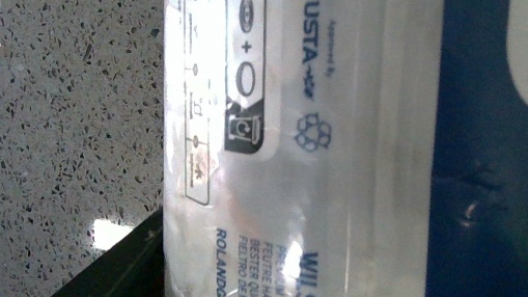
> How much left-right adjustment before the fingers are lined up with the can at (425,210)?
right 1.0 cm
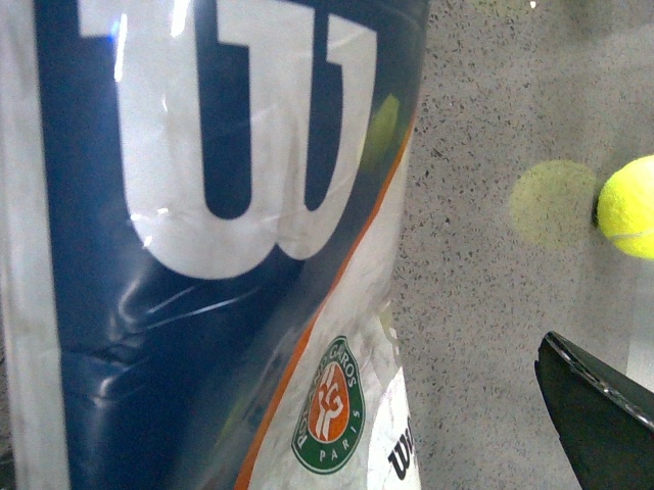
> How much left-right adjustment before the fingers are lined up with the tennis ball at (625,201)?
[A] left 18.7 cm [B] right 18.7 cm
[B] right 18.7 cm
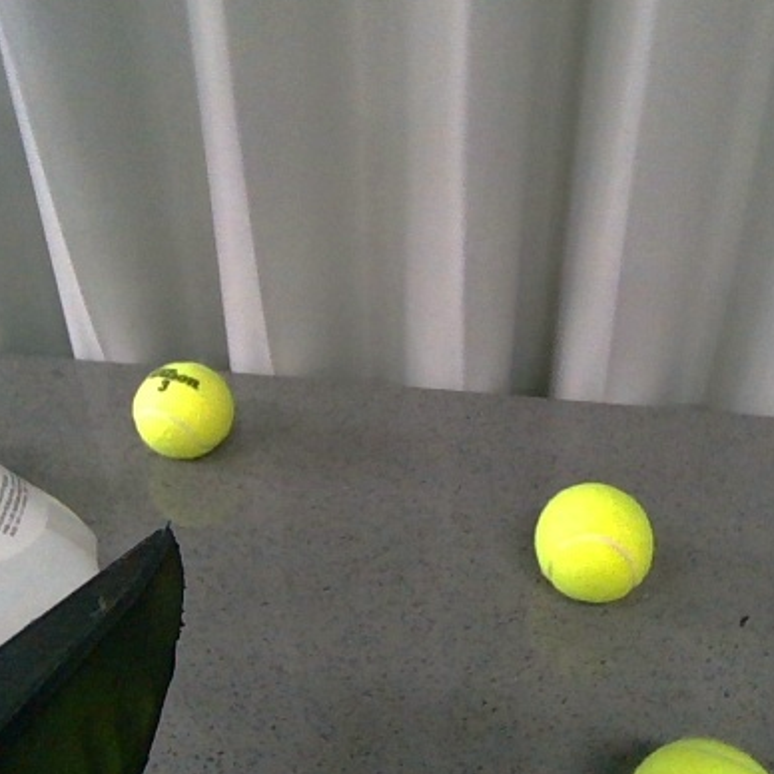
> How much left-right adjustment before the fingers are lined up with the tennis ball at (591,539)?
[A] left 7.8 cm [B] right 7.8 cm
[B] right 7.8 cm
